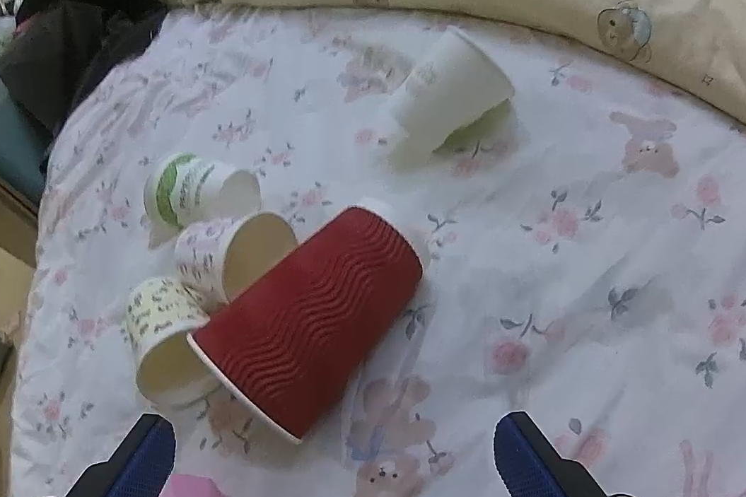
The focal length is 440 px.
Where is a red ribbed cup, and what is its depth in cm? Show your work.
Location: (290, 341)
Endpoints: (238, 393), (399, 232)
Size in the image = sqrt((399 - 238)^2 + (393 - 232)^2) = 228 px
True size: about 11.8 cm
Distance from the camera = focal length * true size / size in the image = 440 * 11.8 / 228 = 22.8 cm
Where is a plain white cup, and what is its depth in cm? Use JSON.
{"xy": [455, 85], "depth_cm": 26.5}
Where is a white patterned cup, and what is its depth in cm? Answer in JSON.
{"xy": [165, 309], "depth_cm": 26.7}
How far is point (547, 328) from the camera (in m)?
0.222
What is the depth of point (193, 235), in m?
0.292
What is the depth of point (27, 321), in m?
0.405
